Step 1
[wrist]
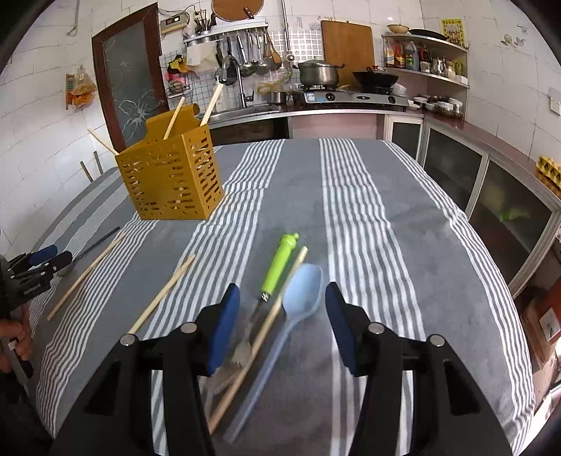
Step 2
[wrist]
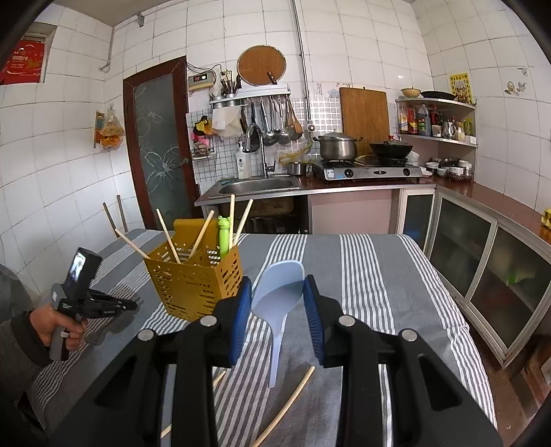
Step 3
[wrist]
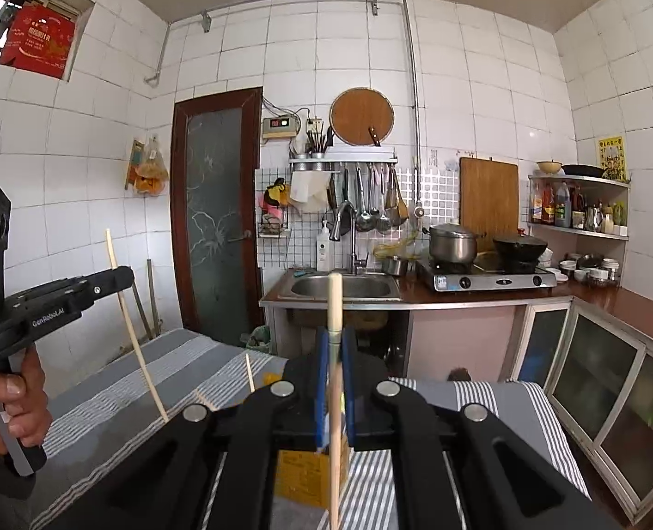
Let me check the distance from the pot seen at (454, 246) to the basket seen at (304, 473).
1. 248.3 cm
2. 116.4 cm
2.
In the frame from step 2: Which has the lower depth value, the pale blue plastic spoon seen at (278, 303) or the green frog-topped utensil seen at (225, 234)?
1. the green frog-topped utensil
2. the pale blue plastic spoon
2.
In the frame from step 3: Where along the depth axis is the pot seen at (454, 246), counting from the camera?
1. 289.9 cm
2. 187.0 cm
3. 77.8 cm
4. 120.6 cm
4.
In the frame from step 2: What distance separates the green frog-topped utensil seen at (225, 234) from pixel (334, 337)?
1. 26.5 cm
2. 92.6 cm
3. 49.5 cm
1.
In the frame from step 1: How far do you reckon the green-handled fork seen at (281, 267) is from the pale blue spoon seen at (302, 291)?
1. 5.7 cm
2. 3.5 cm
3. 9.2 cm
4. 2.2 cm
2.
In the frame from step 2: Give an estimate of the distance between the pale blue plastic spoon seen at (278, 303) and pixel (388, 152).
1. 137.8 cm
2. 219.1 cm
1.
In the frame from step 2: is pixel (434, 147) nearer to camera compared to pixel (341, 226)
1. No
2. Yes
1.
